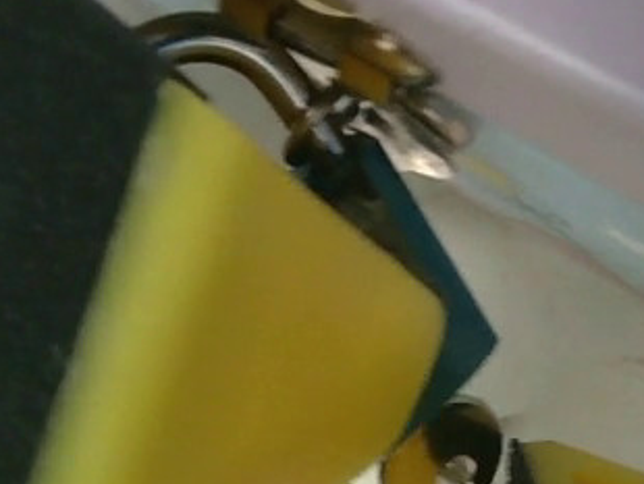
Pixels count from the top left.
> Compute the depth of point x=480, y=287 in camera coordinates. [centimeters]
Its depth is about 12.9 centimeters.
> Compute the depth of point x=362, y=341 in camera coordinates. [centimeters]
Its depth is about 5.9 centimeters.
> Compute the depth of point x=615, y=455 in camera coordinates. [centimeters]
Its depth is about 12.4 centimeters.
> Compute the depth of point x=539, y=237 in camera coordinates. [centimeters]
Its depth is about 12.5 centimeters.
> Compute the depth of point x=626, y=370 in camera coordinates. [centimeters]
Its depth is about 12.4 centimeters.
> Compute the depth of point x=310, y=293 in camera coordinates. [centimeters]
Its depth is about 5.0 centimeters.
